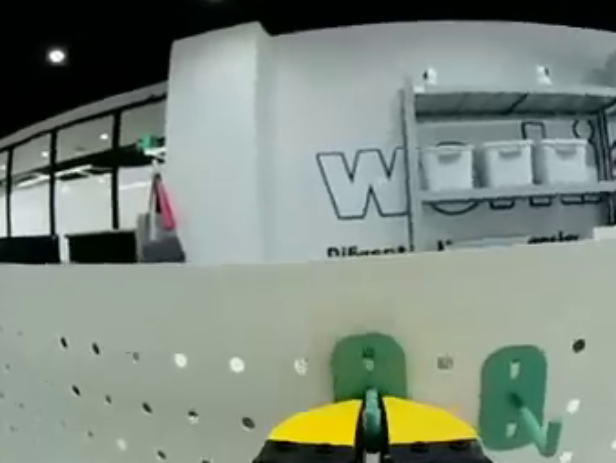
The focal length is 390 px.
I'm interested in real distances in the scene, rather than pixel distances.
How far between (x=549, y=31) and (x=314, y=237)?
7.830ft

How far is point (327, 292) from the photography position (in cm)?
13.0

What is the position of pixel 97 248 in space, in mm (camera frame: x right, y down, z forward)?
(-1999, 171, 3253)

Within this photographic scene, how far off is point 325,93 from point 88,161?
105.68 inches

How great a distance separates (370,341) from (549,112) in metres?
2.672

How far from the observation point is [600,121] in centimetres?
208.8

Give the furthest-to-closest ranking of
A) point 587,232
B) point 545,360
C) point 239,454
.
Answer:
point 587,232
point 239,454
point 545,360

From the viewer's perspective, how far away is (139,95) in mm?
3423

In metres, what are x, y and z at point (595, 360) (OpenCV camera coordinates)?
(0.104, 0.050, 0.108)

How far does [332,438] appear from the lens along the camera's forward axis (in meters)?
0.085

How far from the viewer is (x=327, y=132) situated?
8.438 ft

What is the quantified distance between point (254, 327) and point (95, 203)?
4094 millimetres

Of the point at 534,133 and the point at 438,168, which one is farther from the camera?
the point at 534,133

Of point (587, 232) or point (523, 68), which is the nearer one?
point (587, 232)

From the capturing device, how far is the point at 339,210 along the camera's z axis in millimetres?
2557

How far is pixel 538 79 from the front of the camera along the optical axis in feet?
5.804

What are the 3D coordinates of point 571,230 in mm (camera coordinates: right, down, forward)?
(1750, 4, 2151)

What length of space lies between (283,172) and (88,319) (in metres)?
2.519

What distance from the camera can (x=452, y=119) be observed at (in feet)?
7.542

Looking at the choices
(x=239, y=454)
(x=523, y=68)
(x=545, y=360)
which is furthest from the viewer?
(x=523, y=68)

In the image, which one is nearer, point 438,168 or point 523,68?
point 438,168

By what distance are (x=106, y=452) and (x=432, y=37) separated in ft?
9.480

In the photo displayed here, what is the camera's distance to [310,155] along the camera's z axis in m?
2.595
